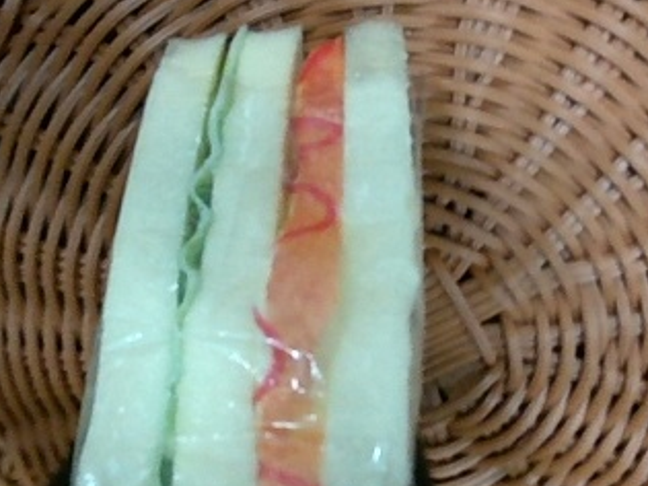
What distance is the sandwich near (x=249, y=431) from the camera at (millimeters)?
roughly 115 mm
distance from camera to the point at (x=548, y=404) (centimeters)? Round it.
roughly 19 cm
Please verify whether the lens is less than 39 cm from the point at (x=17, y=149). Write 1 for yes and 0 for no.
1
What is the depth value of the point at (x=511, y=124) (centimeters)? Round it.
roughly 17 cm
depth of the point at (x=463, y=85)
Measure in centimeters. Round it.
roughly 17 cm
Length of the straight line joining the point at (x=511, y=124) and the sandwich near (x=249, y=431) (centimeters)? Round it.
roughly 9 cm
